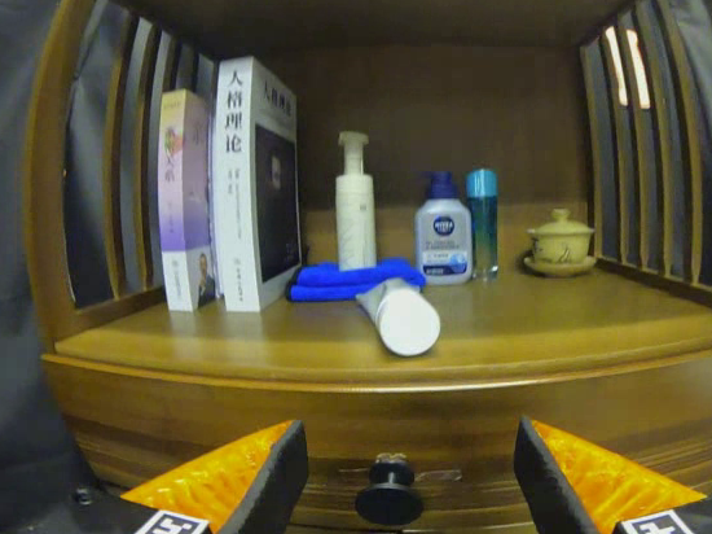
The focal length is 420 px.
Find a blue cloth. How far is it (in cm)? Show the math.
Position in the image: (326, 284)
Edge pixels: (293, 284), (422, 274)
Size in pixels = √((422 − 293)² + (284 − 274)²) = 129 px
Physical size ≈ 13.0 cm
Distance = focal length × physical size / size in pixels = 420 × 13.0 / 129 = 42.3 cm
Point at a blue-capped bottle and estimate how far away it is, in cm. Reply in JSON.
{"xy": [442, 215], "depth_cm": 45.7}
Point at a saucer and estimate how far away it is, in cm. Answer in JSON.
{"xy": [580, 267], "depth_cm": 47.1}
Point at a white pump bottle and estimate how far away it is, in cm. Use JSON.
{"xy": [355, 187], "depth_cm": 46.4}
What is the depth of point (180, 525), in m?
0.064
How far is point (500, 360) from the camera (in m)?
0.238
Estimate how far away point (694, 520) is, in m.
0.061
